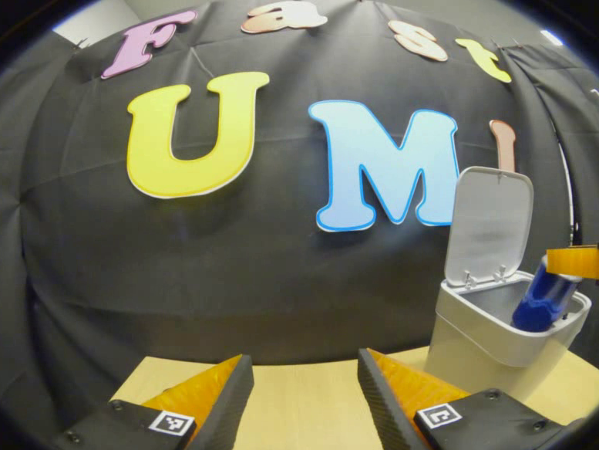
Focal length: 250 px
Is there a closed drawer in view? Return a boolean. False
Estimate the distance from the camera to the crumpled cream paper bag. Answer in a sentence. I don't see any crumpled cream paper bag in this image.
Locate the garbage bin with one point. (483, 349)
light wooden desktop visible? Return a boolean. True
